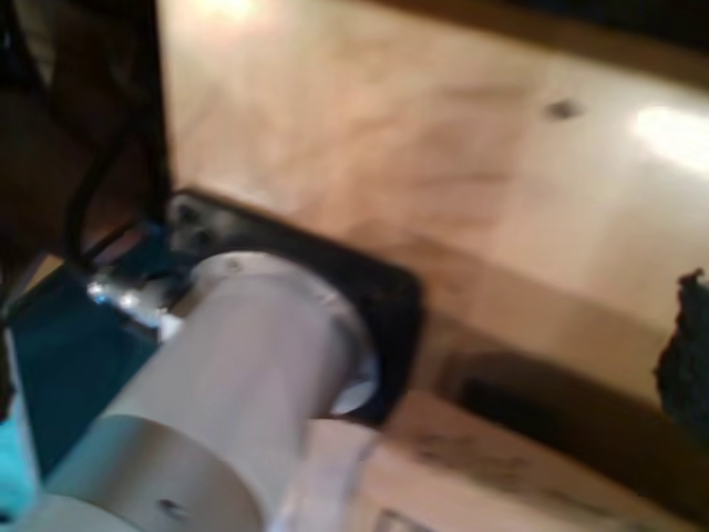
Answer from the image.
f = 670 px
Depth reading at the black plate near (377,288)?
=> The camera is 34.2 centimetres from the black plate near (377,288).
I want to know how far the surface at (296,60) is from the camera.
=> The depth is 29.1 centimetres.
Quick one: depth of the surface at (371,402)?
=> Looks like 39.5 centimetres.
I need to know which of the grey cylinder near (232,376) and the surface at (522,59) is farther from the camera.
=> The grey cylinder near (232,376) lies farther out.
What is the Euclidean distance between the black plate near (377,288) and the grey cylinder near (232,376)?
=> roughly 8.6 centimetres
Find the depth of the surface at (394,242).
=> Roughly 32.7 centimetres.
